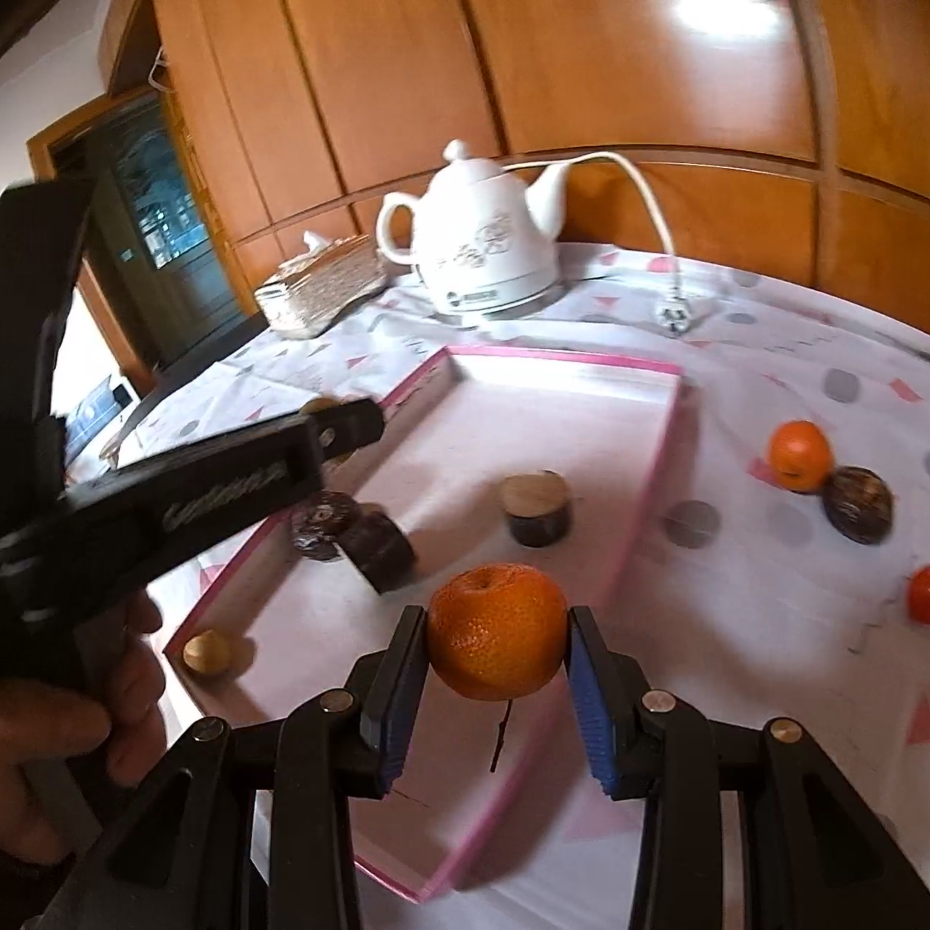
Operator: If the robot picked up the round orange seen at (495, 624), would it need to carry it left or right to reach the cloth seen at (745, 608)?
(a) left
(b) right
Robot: (b) right
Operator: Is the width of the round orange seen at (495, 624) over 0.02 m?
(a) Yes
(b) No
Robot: (a) Yes
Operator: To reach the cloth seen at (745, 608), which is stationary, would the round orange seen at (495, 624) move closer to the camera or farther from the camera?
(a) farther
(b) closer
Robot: (a) farther
